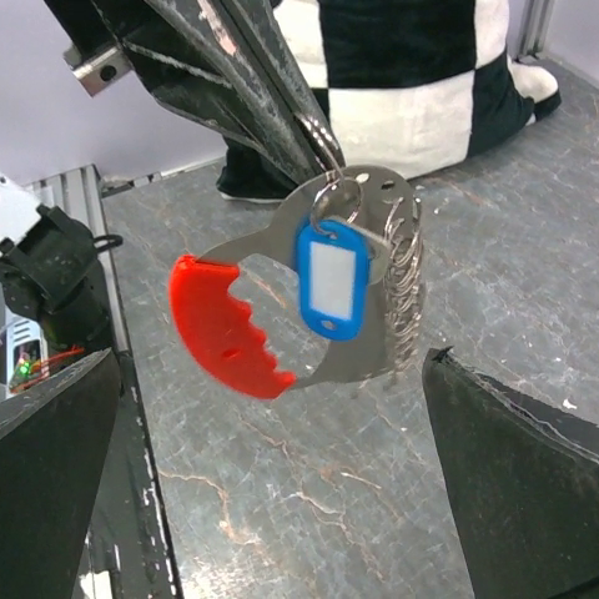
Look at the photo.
<question>Please find the distance between the blue key and the gripper's fingertips.
A. 2.2 centimetres B. 3.6 centimetres C. 5.8 centimetres D. 9.3 centimetres</question>
<answer>B</answer>
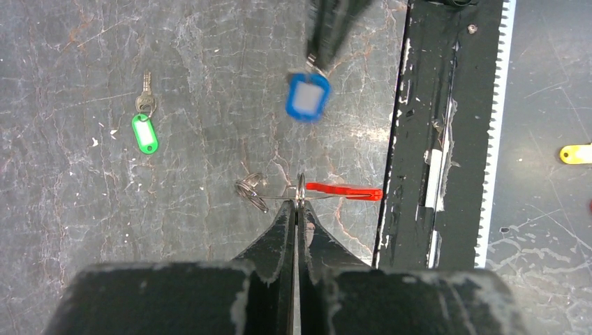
<question>Please find the distance between the yellow tag near <574, 153> and the gripper's fingertips.
A. 148.7 centimetres B. 75.9 centimetres C. 38.7 centimetres</question>
<answer>C</answer>
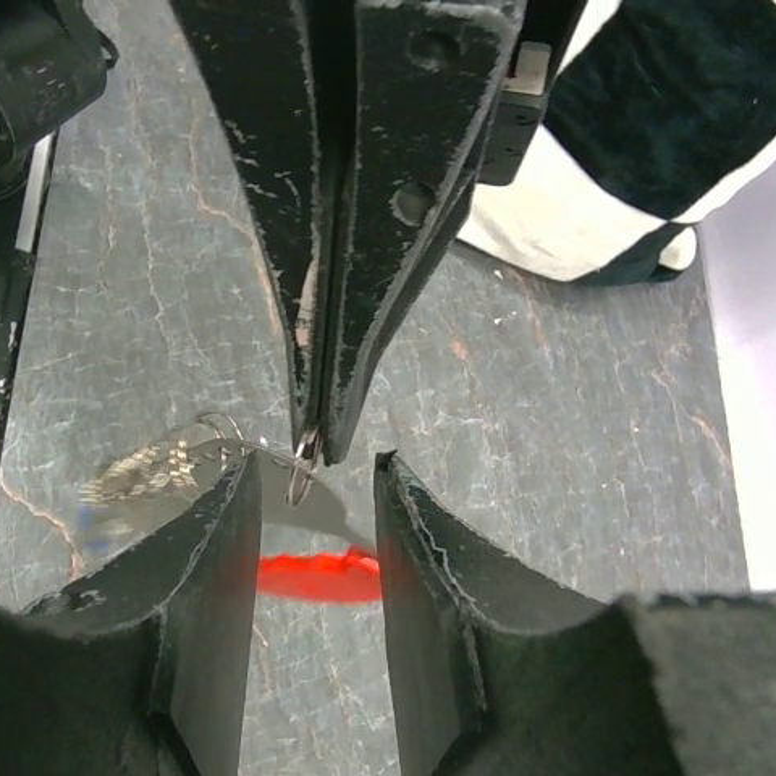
<question>Please find the distance between the black-and-white checkered cushion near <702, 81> and the gripper's fingertips.
A. 43.5 centimetres B. 23.3 centimetres</question>
<answer>A</answer>
